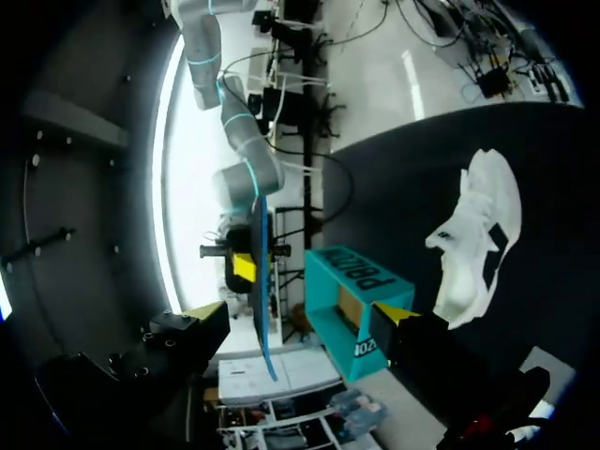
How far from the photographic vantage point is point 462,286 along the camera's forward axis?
22.9 centimetres

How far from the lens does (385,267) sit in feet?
1.719

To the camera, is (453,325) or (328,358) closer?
(453,325)

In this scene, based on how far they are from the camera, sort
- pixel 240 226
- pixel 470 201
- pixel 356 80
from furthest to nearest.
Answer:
pixel 356 80 → pixel 240 226 → pixel 470 201

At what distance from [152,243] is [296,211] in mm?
2409

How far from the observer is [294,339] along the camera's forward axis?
3.212m

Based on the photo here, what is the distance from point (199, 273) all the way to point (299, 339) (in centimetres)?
209.9

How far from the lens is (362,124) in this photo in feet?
5.637

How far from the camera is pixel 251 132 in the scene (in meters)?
0.447

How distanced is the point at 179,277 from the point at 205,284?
508 mm

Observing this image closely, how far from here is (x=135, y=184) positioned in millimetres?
2109

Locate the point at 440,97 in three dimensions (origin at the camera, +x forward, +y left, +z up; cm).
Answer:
(80.8, -88.1, 85.3)

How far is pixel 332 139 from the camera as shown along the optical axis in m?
2.353

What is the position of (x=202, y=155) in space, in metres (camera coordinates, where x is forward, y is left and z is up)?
(2.638, 1.548, 1.175)

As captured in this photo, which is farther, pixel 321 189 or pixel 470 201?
pixel 321 189

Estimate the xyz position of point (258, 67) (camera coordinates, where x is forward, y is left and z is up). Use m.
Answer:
(2.562, 0.769, 2.882)

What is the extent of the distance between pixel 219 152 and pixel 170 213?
126.6 centimetres

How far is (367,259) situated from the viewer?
1.985 ft

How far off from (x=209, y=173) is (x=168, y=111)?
1.435 metres

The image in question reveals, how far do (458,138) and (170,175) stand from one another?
338.4 cm

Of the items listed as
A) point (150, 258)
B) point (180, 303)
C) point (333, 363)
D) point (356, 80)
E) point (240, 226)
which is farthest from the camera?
point (180, 303)

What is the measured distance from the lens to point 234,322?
3.346 m
